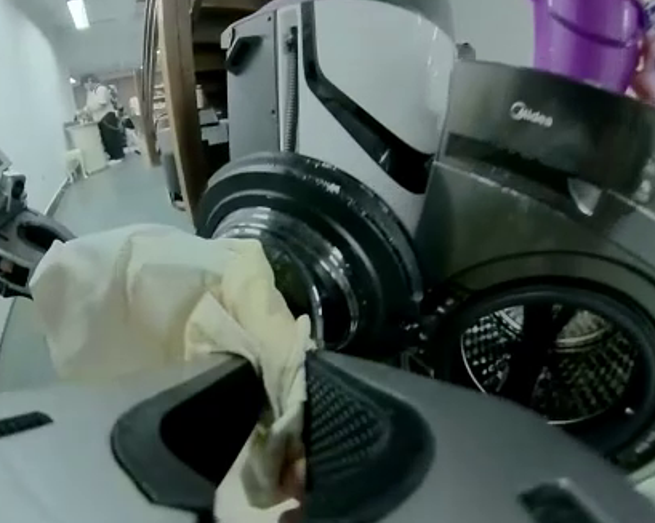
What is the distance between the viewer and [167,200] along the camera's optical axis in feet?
5.69

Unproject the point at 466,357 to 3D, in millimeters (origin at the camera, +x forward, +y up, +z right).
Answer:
(406, -171, 249)

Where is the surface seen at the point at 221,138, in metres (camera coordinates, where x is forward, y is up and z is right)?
(1.459, 0.877, -0.730)

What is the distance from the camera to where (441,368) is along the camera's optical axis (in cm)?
43.4

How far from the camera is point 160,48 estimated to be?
0.77 meters

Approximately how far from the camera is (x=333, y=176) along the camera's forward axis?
306 millimetres

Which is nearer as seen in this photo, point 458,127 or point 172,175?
point 458,127

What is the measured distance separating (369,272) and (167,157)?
170.2 centimetres

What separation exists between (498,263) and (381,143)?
1.134ft

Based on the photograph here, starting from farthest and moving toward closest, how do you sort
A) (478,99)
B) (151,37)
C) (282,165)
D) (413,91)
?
(151,37) → (413,91) → (282,165) → (478,99)

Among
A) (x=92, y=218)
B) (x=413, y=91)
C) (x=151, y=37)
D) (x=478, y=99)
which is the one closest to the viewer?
(x=478, y=99)

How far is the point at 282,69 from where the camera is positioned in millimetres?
480

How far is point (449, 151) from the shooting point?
0.944ft

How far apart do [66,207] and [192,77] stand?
2.11 metres

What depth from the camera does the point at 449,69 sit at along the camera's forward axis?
47.0 cm

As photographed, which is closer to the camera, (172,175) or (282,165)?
(282,165)

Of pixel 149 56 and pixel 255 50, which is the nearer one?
pixel 255 50

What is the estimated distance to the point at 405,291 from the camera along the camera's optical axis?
34.5 centimetres

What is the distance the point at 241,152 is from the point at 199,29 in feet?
3.46

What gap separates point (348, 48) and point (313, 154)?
0.26 meters

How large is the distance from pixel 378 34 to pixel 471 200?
1.272 feet

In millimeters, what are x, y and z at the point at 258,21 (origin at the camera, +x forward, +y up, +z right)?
(435, 629, -151)

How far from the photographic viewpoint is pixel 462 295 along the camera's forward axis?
34.9 centimetres
